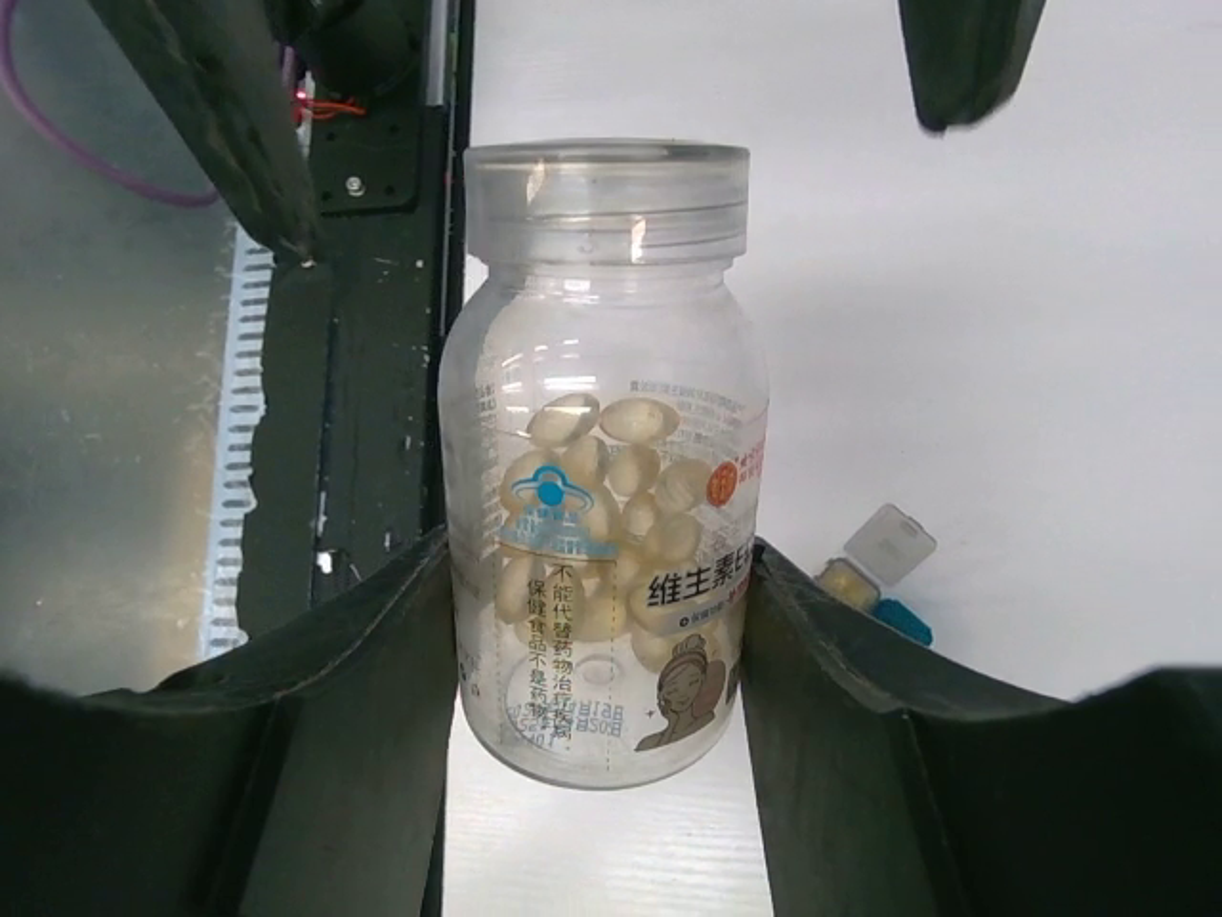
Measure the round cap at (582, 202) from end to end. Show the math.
Physical span: about 3.5 cm
Endpoints: (468, 202), (745, 202)
Span in pixels = 745 - 468 = 277 px
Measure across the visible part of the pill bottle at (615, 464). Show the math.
Physical span: about 4.7 cm
Endpoints: (443, 464), (760, 464)
Span in pixels = 760 - 443 = 317 px
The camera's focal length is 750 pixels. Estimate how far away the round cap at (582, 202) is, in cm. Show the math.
Distance from the camera = focal length * physical span / span in pixels = 750 * 3.5 / 277 = 9.5 cm
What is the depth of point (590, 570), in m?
0.102
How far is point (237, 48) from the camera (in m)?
0.087
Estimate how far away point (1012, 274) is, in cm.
37.7
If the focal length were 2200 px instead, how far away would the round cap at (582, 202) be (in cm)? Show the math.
Distance from the camera = focal length * physical span / span in pixels = 2200 * 3.5 / 277 = 27.8 cm
